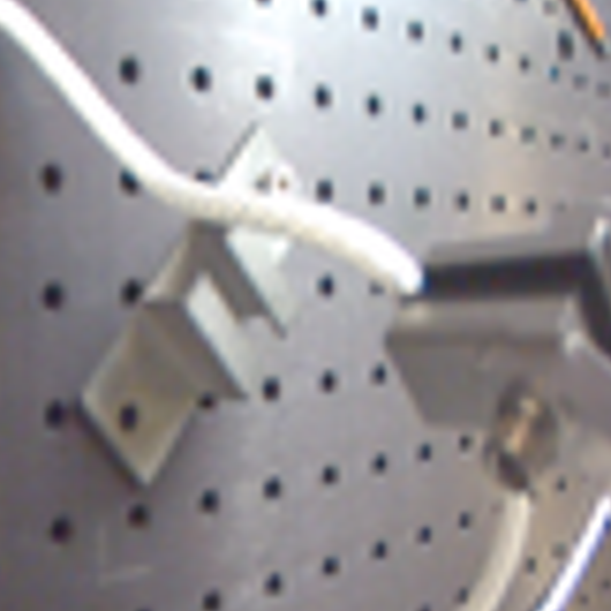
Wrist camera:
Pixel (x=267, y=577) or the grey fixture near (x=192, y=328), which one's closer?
grey fixture near (x=192, y=328)
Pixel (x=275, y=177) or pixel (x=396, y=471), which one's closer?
pixel (x=275, y=177)
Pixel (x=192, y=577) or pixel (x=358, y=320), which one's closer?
pixel (x=192, y=577)
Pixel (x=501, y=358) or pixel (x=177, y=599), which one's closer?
pixel (x=501, y=358)
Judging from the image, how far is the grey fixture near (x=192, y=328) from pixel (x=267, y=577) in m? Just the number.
0.080
